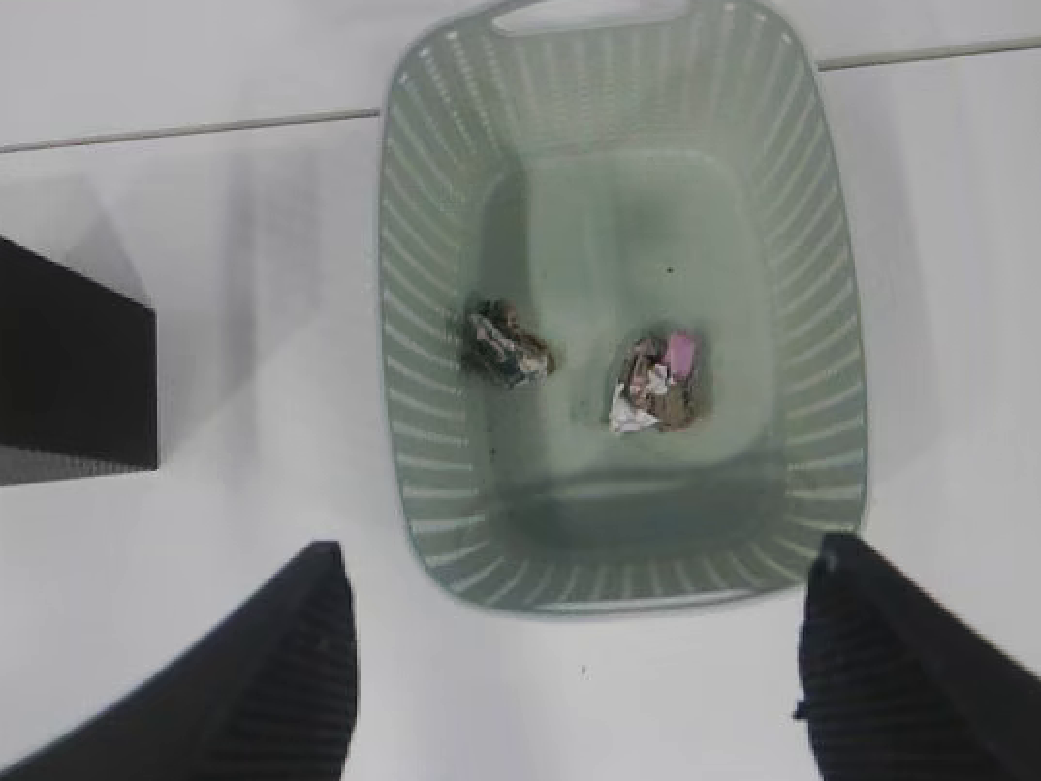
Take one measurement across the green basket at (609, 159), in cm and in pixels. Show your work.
Real size ≈ 15.8 cm
Edges: (382, 312), (853, 272)
Size in the image = sqrt((853 - 382)^2 + (312 - 272)^2) = 473 px
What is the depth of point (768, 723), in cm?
36.7
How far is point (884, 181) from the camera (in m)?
0.402
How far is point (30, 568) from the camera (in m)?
0.400
